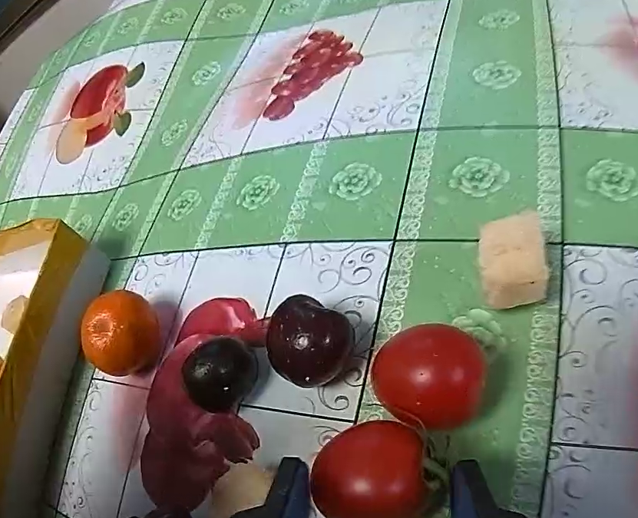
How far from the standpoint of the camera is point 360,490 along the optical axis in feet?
0.348

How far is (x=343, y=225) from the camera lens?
18.8cm

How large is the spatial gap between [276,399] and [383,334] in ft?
0.144

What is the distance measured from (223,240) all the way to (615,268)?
16.2cm

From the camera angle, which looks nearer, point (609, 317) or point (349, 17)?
point (609, 317)

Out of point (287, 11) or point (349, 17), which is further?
point (287, 11)

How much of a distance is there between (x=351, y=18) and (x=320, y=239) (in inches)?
7.41

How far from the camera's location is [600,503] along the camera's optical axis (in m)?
0.099

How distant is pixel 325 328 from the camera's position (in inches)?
5.58

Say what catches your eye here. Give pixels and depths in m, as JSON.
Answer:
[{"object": "beige cube", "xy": [511, 259], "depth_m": 0.126}, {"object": "tablecloth", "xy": [594, 182], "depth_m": 0.153}]

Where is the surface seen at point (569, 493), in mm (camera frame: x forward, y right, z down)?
(104, 68, 62)

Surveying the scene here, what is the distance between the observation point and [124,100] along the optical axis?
332 millimetres

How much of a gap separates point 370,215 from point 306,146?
6.1 cm

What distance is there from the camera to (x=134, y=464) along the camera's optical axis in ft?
0.562

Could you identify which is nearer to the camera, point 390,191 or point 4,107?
point 390,191

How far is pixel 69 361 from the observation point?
21.7 centimetres

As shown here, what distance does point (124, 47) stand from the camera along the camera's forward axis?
355 mm

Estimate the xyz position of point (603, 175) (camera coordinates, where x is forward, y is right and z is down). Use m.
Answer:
(0.152, 0.104, -0.036)
